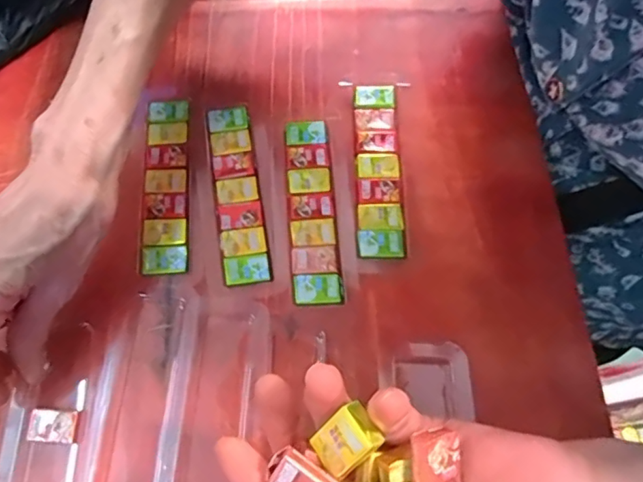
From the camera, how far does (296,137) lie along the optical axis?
322mm

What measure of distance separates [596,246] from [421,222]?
0.12 metres

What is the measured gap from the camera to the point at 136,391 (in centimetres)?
26.8

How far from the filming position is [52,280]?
0.722 ft

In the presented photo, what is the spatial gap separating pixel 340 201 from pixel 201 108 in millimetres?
113

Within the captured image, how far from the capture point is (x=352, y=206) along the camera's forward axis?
1.015 feet

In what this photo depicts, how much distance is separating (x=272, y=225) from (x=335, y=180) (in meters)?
0.05

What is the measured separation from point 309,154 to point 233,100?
0.07 metres

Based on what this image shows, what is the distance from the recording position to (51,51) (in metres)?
0.34

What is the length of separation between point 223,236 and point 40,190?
107 mm

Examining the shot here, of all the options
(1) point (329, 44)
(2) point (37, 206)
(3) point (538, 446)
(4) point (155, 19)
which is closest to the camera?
(3) point (538, 446)

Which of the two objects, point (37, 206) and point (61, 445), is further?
point (61, 445)

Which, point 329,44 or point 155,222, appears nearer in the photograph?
point 155,222

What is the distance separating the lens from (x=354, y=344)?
28.6 cm

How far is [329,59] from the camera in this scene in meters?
0.36

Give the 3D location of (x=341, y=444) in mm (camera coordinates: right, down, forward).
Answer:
(6, 71, 185)

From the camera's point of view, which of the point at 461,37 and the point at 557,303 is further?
the point at 461,37

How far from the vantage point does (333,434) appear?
0.19 meters

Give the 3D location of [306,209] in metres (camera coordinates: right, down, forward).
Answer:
(-0.010, -0.019, 0.306)

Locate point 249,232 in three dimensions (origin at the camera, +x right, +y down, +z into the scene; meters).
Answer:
(-0.043, -0.005, 0.297)

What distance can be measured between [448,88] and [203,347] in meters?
0.23

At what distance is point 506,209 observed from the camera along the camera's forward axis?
0.33m

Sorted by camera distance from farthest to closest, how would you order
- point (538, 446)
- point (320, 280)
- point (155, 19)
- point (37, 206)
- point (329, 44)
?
1. point (329, 44)
2. point (320, 280)
3. point (155, 19)
4. point (37, 206)
5. point (538, 446)
